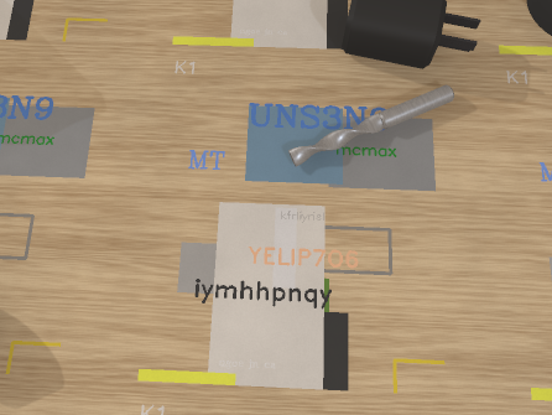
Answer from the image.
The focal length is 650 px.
Work out how far the plug at (400, 25) is from the spot at pixel (472, 134). In cm, please. Just the number.
6.5

What distance is the spot at pixel (520, 119) from the camera at? In cm, please. Just the number.
32.8

Would you say the plug at (400, 25) sits under 60 cm away from the camera?
yes

